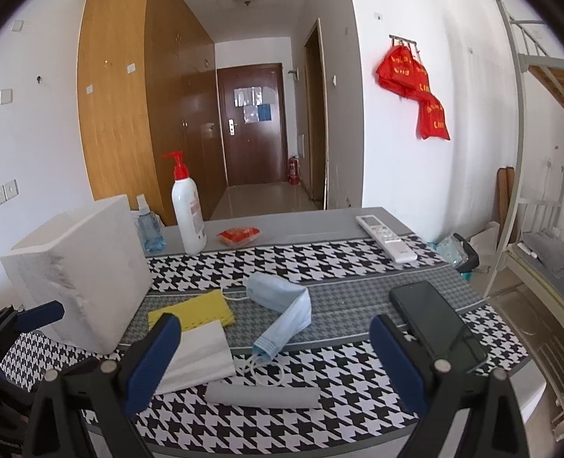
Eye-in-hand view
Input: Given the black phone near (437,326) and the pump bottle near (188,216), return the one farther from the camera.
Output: pump bottle
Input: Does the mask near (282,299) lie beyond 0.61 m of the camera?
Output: no
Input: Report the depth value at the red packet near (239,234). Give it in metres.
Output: 0.455
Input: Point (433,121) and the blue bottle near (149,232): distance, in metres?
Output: 1.506
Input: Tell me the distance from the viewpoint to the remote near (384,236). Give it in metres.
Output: 0.425
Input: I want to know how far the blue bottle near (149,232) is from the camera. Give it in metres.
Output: 0.445
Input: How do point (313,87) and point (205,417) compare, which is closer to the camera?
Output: point (205,417)
